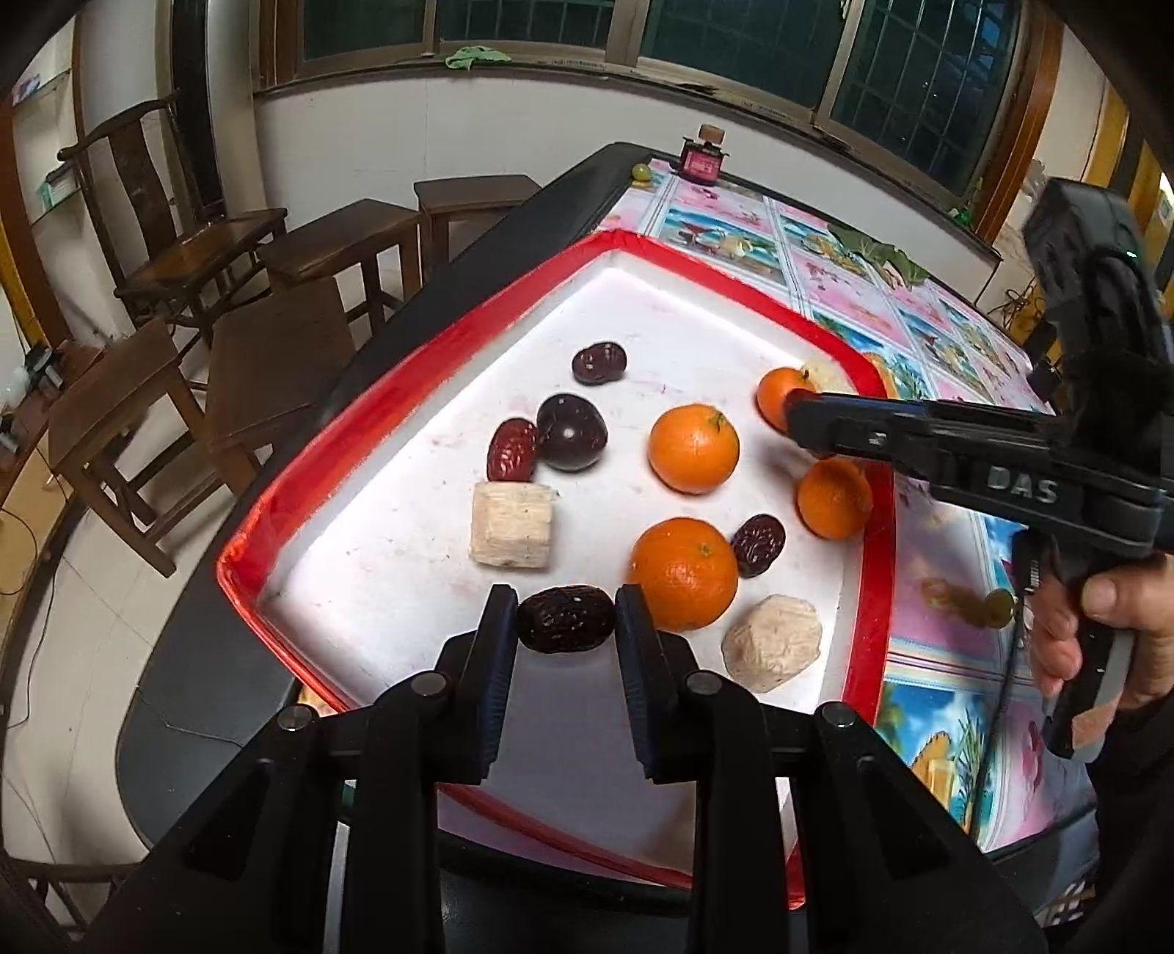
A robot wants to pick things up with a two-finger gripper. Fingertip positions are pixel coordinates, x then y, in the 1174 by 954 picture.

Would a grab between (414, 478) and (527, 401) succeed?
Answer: No

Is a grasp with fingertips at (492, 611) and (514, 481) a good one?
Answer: Yes

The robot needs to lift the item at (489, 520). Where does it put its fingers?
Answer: [[440, 533], [576, 547]]

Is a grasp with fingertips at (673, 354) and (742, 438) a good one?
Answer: No

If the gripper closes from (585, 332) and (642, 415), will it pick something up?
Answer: Yes

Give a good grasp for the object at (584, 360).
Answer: [[534, 390], [651, 360]]

